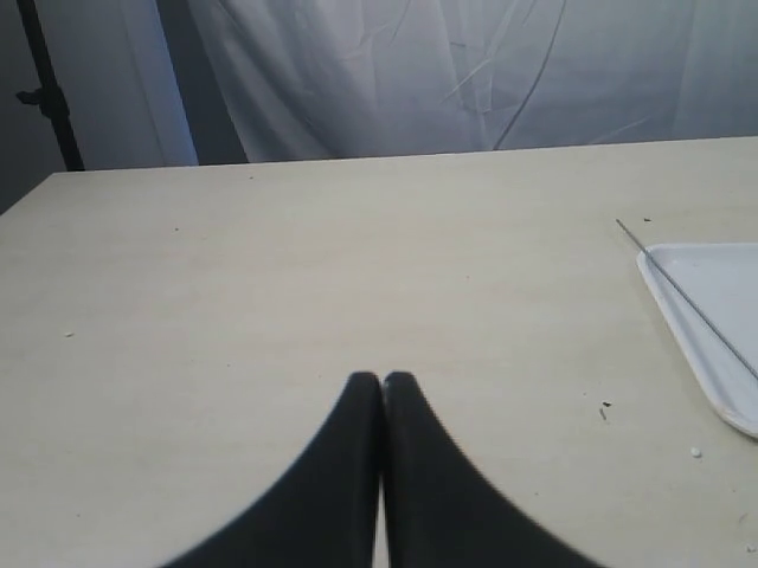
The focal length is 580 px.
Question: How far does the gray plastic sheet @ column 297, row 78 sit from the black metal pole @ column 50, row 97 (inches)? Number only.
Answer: 12.1

